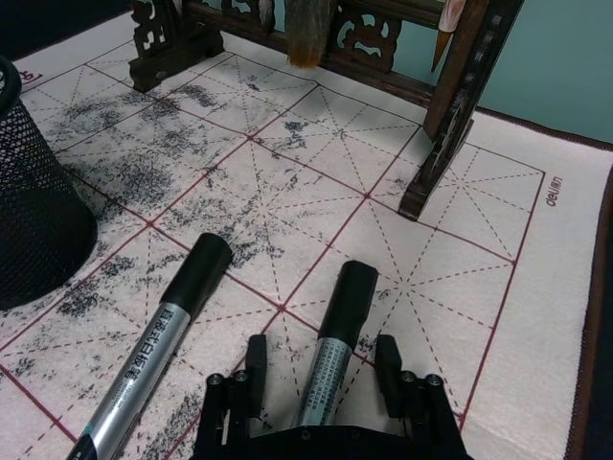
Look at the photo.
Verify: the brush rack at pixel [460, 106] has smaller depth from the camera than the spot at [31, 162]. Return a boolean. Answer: false
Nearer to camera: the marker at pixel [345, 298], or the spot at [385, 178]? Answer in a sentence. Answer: Of the marker at pixel [345, 298] and the spot at [385, 178], nearest the camera position is the marker at pixel [345, 298].
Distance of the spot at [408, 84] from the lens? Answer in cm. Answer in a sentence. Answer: The camera is separated from the spot at [408, 84] by 23.9 centimetres.
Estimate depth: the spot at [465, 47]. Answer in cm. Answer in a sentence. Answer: Along the camera's viewing axis, the spot at [465, 47] is 19.8 centimetres out.
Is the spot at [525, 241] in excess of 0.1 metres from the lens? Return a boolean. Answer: true
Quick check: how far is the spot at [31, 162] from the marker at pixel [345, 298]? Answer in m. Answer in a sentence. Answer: The segment joining the spot at [31, 162] and the marker at pixel [345, 298] has a length of 0.160 metres.
